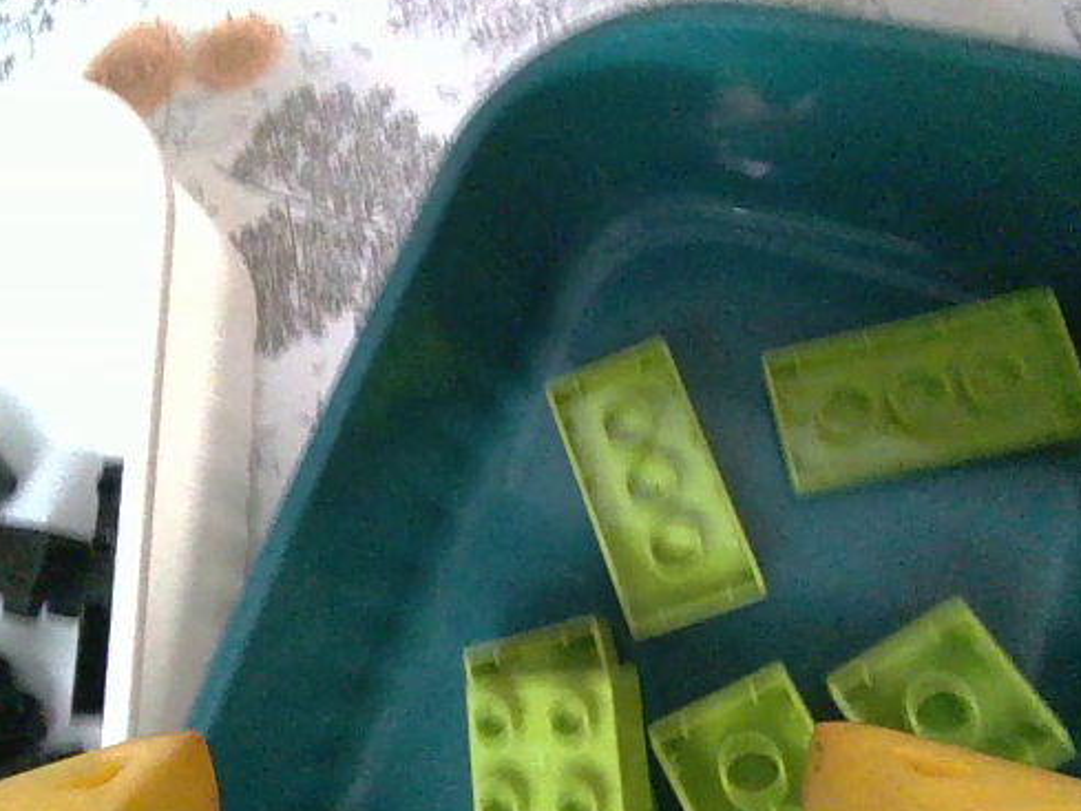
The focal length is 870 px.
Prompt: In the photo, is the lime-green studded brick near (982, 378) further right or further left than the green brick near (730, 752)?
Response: right

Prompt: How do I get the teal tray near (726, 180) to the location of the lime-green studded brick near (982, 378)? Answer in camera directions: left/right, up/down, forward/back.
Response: right 51 millimeters / down 50 millimeters / back 22 millimeters

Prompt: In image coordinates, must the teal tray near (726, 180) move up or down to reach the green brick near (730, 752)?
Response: down

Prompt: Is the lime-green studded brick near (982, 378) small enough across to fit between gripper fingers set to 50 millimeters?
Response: yes

